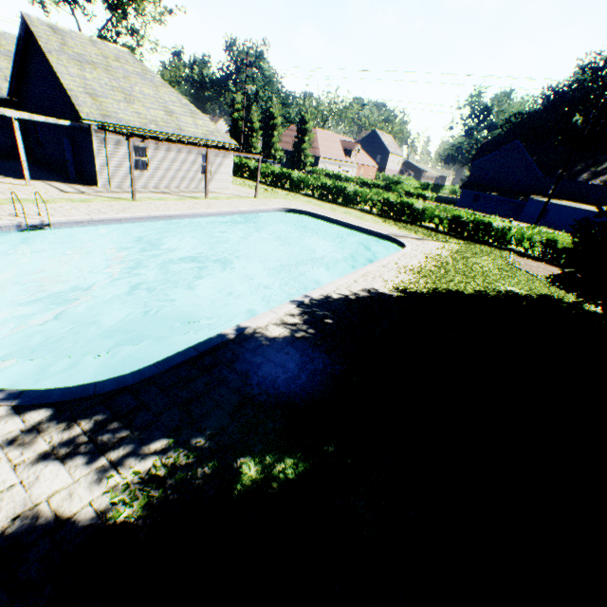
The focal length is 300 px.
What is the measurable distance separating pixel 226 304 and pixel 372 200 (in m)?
19.8

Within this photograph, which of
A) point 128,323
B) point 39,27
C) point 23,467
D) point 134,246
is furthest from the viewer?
point 39,27

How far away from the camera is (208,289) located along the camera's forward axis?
13.9 metres

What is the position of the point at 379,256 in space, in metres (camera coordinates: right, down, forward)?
(5.20, -3.20, 20.66)

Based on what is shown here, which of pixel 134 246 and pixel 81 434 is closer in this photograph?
pixel 81 434

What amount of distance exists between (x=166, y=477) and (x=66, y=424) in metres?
1.73

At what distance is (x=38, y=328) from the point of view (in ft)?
28.3

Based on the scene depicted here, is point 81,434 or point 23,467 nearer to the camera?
point 23,467

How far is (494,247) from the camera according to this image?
2295cm

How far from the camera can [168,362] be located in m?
5.70

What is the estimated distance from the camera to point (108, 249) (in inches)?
537

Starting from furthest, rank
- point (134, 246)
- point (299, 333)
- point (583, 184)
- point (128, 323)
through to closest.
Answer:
1. point (583, 184)
2. point (134, 246)
3. point (128, 323)
4. point (299, 333)

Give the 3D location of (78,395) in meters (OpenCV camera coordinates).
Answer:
(-3.49, 1.43, 4.70)

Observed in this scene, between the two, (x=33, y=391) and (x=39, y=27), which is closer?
(x=33, y=391)

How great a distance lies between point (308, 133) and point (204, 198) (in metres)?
35.3

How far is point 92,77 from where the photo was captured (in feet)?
56.7

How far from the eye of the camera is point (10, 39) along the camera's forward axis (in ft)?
73.0

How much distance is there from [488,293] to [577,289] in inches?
145

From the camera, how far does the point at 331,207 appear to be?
87.4 feet

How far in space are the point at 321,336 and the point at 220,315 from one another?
19.2 feet

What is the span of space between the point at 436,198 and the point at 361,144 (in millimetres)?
27552

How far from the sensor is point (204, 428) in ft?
15.0

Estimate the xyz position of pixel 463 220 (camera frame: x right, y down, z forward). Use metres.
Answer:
(12.60, -6.54, 23.92)
